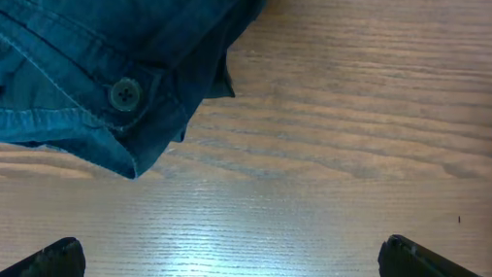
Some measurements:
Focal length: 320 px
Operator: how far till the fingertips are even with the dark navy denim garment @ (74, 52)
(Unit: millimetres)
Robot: 84 mm
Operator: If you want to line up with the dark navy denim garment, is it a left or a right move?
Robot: left
